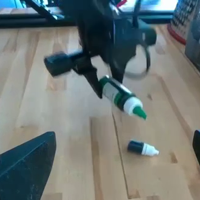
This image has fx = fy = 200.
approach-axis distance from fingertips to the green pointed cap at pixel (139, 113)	185 mm
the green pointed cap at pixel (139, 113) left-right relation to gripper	right
